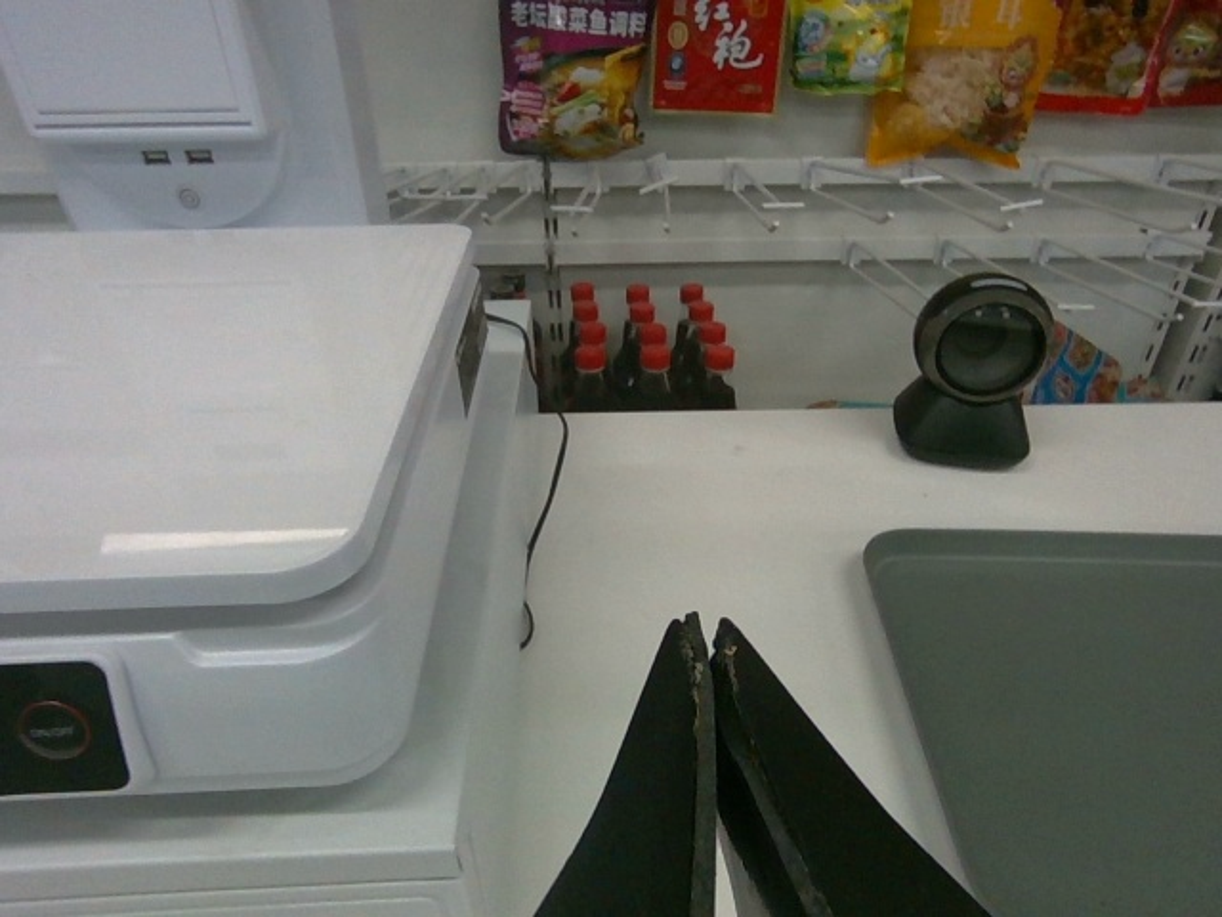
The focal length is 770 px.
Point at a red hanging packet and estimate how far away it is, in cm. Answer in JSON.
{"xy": [716, 56], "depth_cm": 87.2}
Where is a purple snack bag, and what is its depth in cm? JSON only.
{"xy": [569, 75], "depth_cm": 86.0}
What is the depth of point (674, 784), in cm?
7.1
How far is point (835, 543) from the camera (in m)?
0.50
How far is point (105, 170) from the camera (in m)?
0.45
